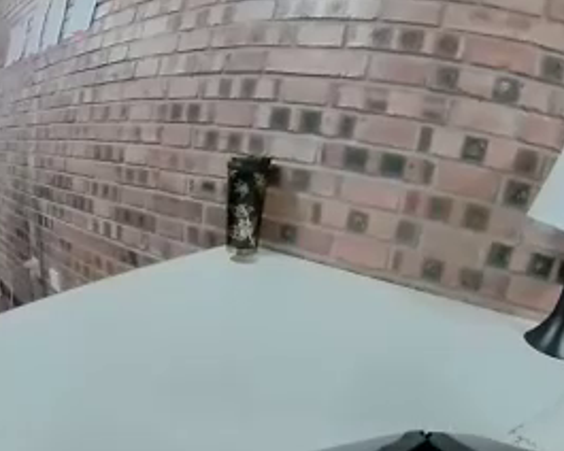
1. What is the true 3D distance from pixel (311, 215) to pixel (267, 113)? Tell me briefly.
About 25.4 centimetres apart.
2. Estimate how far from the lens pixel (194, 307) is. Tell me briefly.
It's 47.6 centimetres away.
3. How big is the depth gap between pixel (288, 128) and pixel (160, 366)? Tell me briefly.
I'd say 39.2 centimetres.
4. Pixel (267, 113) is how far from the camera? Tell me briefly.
About 75.6 centimetres.
